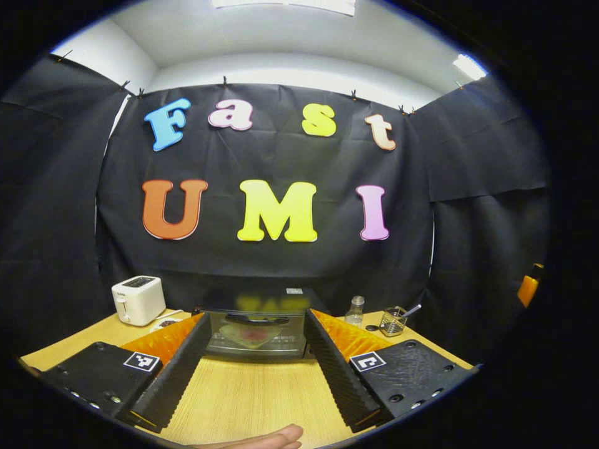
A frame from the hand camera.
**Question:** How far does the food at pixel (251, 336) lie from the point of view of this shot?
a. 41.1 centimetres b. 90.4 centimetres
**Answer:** a. 41.1 centimetres

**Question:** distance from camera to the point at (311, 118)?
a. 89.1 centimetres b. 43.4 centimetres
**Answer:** a. 89.1 centimetres

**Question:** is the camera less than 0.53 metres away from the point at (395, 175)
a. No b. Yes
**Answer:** a. No

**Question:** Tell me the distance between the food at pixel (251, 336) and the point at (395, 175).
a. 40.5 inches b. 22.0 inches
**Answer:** a. 40.5 inches

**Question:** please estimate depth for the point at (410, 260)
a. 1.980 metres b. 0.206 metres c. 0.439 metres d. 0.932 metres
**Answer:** d. 0.932 metres

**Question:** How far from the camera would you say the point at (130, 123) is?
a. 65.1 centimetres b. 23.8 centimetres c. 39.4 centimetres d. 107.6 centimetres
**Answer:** a. 65.1 centimetres

